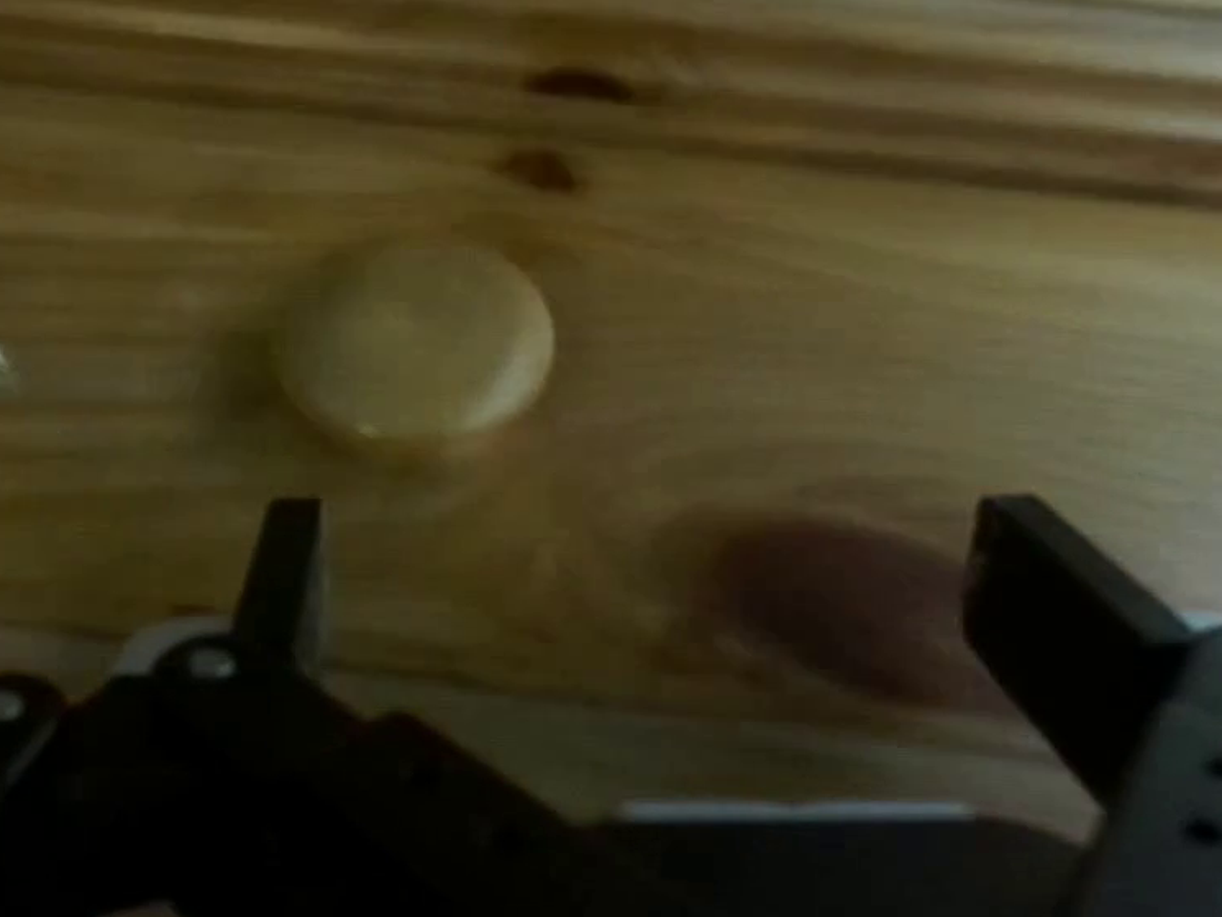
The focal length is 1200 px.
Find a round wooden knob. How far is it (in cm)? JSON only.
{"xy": [417, 342], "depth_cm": 19.1}
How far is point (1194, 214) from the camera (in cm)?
24.1
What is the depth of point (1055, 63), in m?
0.248
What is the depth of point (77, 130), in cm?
24.5
